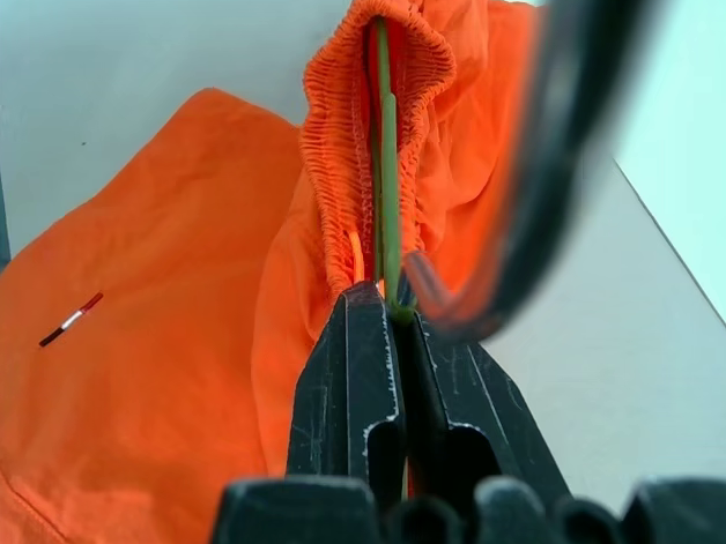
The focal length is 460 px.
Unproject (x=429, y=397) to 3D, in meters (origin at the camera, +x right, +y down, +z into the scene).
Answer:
(0.009, 0.018, 0.064)

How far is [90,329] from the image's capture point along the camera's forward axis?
0.759 feet

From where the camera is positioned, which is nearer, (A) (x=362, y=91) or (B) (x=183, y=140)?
(A) (x=362, y=91)

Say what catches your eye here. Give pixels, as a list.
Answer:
- shorts (164, 375)
- wire hanger (386, 144)

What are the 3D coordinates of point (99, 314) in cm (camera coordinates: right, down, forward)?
(-13.8, 2.2, 23.5)

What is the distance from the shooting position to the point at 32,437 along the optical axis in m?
0.209

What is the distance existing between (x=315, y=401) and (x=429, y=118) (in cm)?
10.2

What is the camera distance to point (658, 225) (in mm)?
282

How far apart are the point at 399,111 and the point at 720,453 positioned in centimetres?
26.0

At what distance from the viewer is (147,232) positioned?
255 millimetres

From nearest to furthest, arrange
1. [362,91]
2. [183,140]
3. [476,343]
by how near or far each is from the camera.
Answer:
[476,343], [362,91], [183,140]

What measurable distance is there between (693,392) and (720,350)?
0.032 metres

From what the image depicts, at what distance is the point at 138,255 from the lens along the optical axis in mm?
249

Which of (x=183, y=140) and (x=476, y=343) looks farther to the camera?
(x=183, y=140)

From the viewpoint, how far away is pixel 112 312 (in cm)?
23.6

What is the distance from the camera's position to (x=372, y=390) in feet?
0.202

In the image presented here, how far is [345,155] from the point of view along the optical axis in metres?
0.123

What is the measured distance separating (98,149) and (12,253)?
79mm
